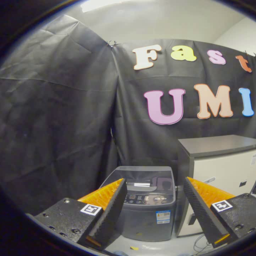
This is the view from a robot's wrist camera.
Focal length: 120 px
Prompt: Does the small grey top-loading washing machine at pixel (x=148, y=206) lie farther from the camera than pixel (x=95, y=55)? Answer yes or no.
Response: no

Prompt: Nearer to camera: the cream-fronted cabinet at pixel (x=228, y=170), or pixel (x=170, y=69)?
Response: the cream-fronted cabinet at pixel (x=228, y=170)

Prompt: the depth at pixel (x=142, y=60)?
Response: 713 mm

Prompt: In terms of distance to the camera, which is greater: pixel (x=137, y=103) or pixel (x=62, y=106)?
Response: pixel (x=137, y=103)

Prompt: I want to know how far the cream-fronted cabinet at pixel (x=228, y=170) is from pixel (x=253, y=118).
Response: 859 mm

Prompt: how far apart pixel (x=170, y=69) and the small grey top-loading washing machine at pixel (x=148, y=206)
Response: 902 mm

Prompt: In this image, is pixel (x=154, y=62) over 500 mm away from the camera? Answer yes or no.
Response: yes

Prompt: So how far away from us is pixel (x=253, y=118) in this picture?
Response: 545 mm

